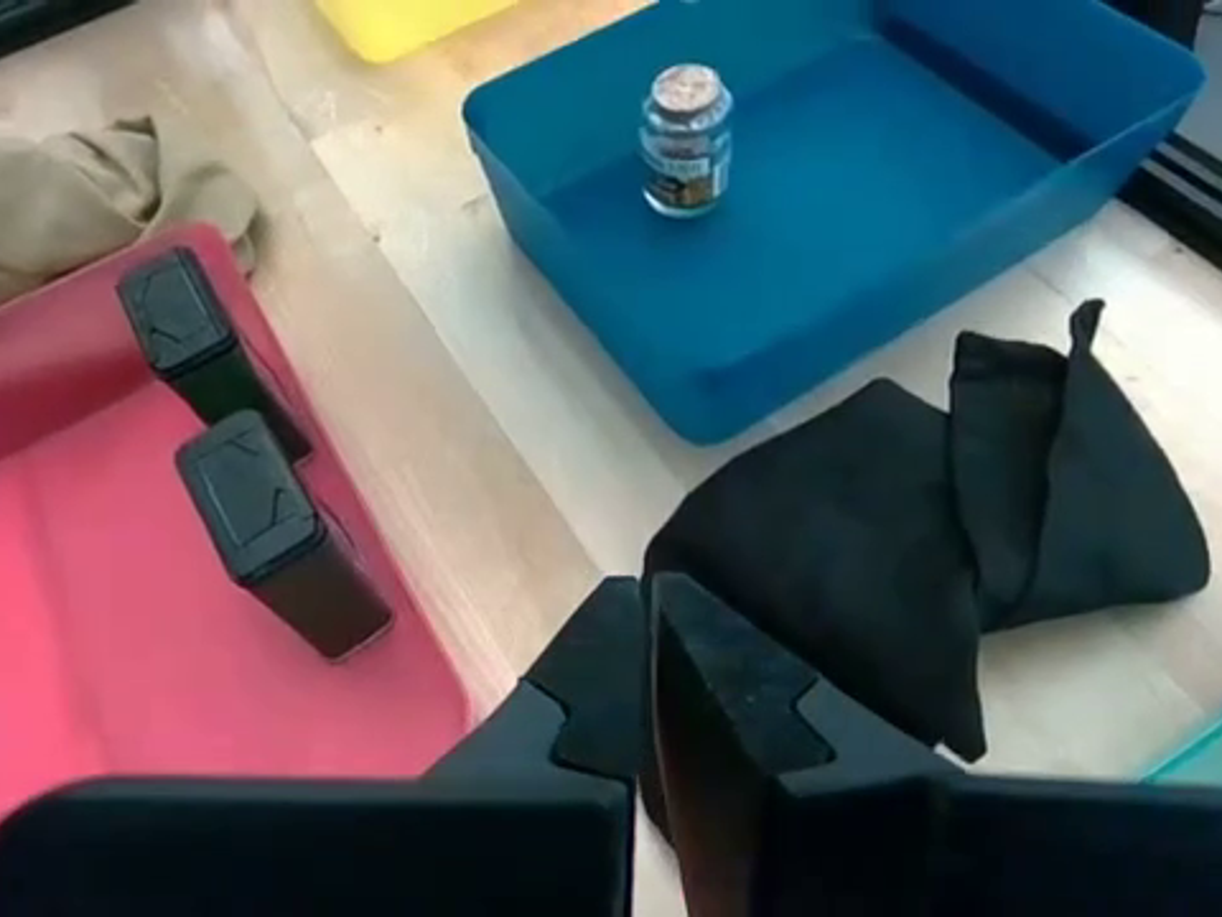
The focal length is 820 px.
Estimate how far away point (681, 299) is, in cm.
37.3
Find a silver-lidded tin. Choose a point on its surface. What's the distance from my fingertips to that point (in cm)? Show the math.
Where the fingertips would meet: pixel (639, 603), depth ≈ 10.9 cm
Silver-lidded tin: pixel (686, 133), depth ≈ 35.5 cm
Ahead = object depth - fingertip depth = 35.5 - 10.9 = 24.6 cm
Right of the fingertips ≈ 4.4 cm
Down from the fingertips ≈ -16.1 cm
Total distance = √(ahead² + right² + down²) = √(24.6² + 4.4² + (-16.1)²) = 29.7 cm
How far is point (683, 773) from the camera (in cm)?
8.2
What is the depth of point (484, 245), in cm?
40.3
